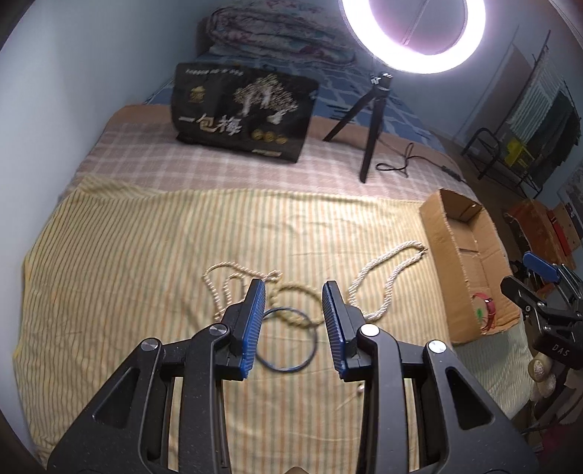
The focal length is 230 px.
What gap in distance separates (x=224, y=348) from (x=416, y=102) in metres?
2.077

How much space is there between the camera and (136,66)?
355mm

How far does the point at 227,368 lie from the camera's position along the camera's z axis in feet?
0.214

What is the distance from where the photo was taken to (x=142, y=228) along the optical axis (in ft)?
0.813

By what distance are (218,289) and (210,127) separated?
10.07 inches

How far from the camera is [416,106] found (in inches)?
58.34

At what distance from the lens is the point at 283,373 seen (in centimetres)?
20.5

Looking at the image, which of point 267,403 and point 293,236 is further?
point 293,236

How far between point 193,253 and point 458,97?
2249 mm

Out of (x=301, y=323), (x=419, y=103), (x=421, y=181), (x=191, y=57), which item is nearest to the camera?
(x=301, y=323)

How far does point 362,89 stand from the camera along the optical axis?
80.7 centimetres

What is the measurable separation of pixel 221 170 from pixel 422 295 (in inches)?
14.00

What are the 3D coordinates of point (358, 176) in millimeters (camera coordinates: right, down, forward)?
(127, -113, 410)

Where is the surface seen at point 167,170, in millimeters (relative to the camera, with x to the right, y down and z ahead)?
(-194, -101, 309)

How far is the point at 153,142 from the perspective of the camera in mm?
339

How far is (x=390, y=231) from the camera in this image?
1.112ft

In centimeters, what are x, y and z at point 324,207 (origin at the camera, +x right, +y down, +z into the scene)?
(4.8, -4.4, 33.5)

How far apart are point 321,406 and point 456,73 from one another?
2190 millimetres

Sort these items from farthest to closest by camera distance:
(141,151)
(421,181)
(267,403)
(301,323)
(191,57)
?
(191,57), (421,181), (141,151), (301,323), (267,403)

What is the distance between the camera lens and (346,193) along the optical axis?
1.203ft

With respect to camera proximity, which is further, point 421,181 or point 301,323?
point 421,181

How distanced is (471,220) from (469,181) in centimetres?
137.0

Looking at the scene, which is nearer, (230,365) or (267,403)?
(230,365)
